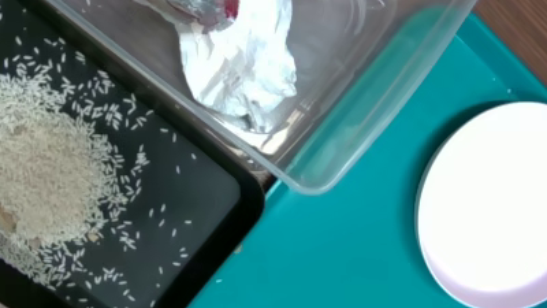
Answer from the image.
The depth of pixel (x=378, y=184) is 15.7 in.
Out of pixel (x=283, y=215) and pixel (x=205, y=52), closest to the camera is pixel (x=205, y=52).
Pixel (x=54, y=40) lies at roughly 12.5 in from the camera.
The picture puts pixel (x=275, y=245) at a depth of 14.9 in.
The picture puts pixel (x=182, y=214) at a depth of 14.0 in.
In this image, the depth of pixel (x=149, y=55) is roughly 13.1 in.
